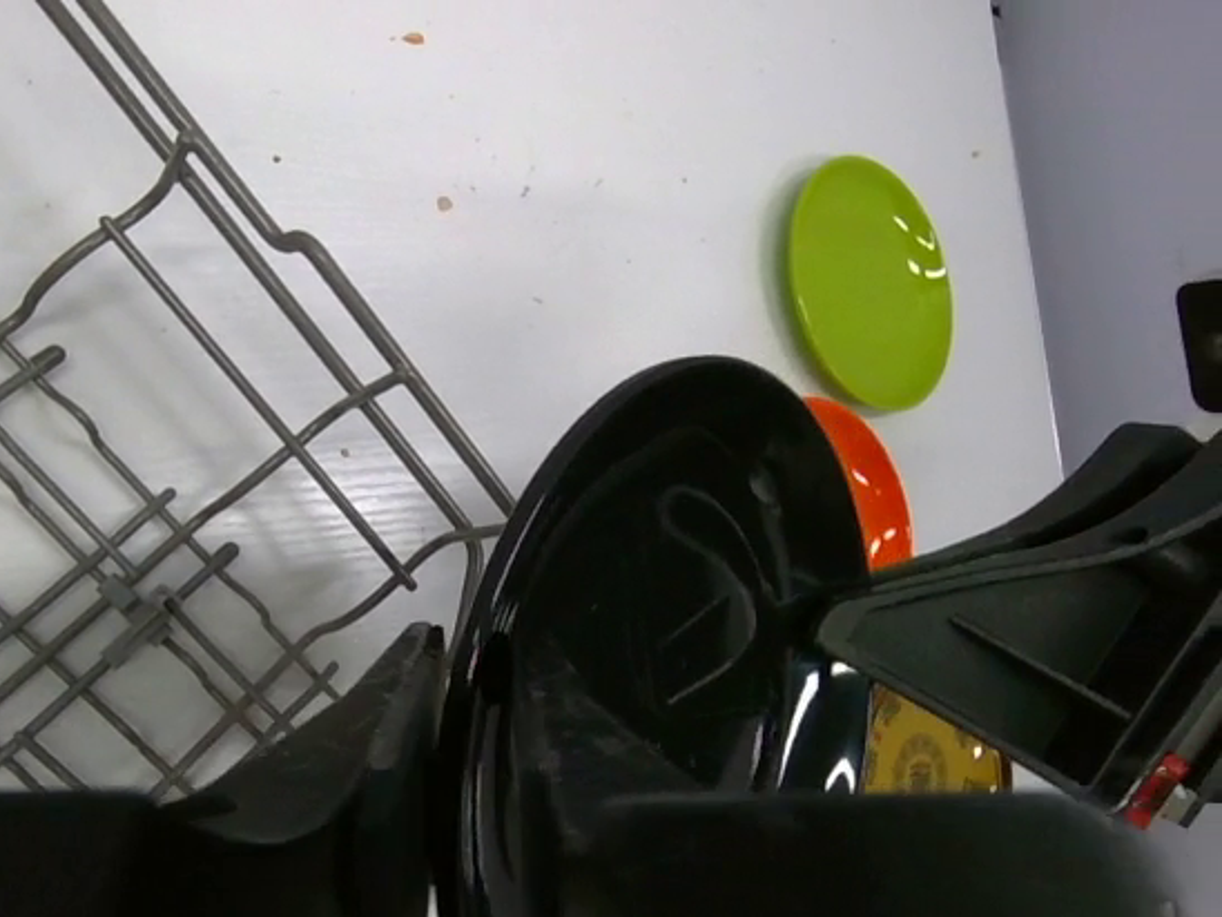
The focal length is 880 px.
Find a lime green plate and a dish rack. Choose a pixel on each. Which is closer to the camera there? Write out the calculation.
Lime green plate: at (868, 277), depth: about 52.1 cm
Dish rack: at (143, 567), depth: about 28.7 cm
Depths: 28.7 < 52.1
Closer to the camera: dish rack
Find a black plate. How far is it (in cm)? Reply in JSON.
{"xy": [634, 659], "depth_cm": 17.9}
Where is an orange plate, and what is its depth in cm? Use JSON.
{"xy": [877, 491], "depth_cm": 49.8}
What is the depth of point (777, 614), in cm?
21.3
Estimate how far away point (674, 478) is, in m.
0.18
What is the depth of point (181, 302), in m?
0.31
